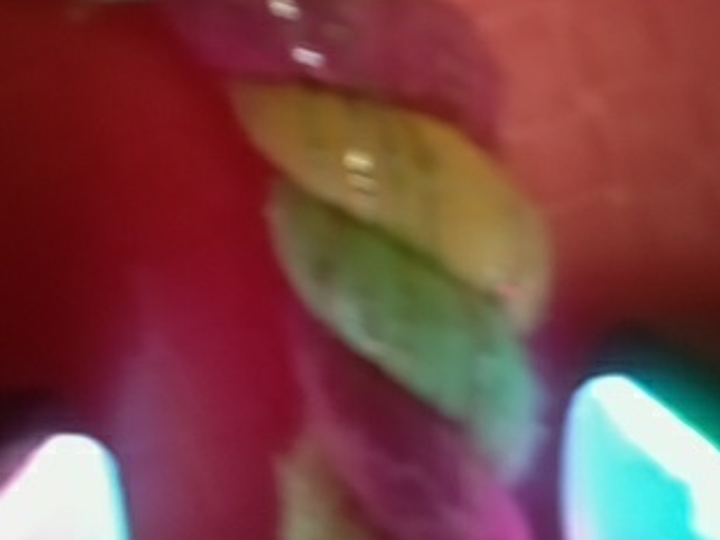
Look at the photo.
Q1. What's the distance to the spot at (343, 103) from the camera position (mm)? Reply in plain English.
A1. Roughly 47 millimetres.

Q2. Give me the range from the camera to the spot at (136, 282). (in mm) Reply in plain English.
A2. Looks like 62 millimetres.

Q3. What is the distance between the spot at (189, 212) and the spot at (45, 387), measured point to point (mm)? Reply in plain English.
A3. Looks like 19 millimetres.

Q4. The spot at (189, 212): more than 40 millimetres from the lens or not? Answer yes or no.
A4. yes

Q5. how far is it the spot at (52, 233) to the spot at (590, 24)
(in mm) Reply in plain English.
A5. Just about 47 millimetres.

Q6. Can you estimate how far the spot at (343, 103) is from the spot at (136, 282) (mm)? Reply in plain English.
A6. It comes to 25 millimetres.

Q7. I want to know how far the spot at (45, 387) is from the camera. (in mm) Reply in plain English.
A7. Looks like 63 millimetres.

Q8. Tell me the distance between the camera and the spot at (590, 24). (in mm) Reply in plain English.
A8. 62 millimetres from the camera.

